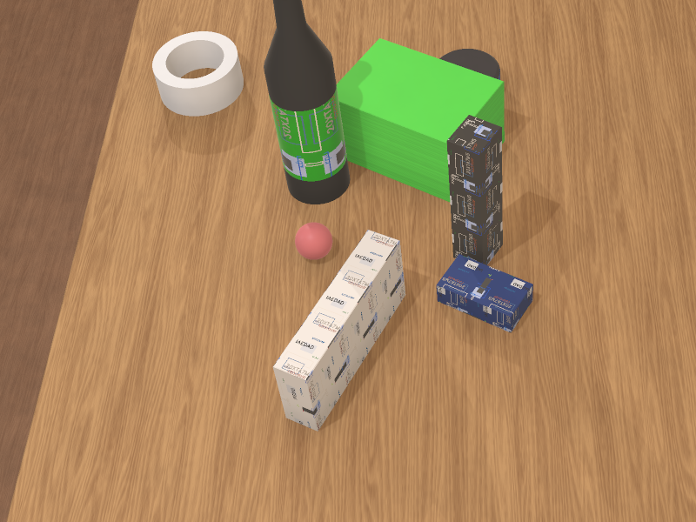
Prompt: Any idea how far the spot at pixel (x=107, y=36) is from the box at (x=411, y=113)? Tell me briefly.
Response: Looks like 2.0 m.

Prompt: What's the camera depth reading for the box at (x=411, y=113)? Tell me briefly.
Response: Its depth is about 1.4 m.

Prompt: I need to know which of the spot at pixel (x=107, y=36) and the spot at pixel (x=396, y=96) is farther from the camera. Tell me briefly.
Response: The spot at pixel (x=107, y=36).

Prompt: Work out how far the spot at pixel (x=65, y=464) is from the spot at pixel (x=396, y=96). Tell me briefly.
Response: 0.6 m or so.

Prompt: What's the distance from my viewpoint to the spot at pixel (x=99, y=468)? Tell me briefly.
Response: Estimated at 1.2 m.

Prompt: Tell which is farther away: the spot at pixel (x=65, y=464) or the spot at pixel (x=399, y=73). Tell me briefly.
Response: The spot at pixel (x=399, y=73) sits farther back.

